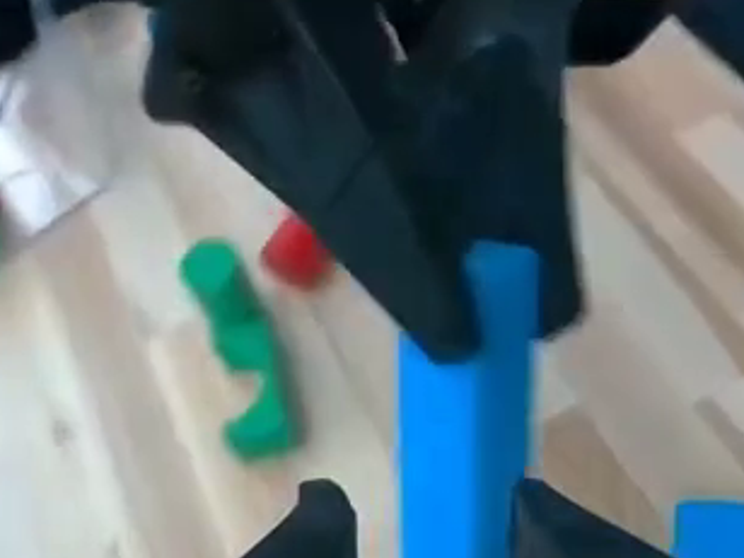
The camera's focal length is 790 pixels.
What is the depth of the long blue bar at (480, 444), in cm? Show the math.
Actual size: about 2.6 cm
Edge pixels: (398, 439), (530, 448)
Size in pixels = sqrt((530 - 398)^2 + (448 - 439)^2) = 132 px
Depth = focal length * actual size / size in pixels = 790 * 2.6 / 132 = 15.6 cm
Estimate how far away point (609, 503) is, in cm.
34.4
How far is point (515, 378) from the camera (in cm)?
14.1
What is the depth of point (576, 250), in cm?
13.9
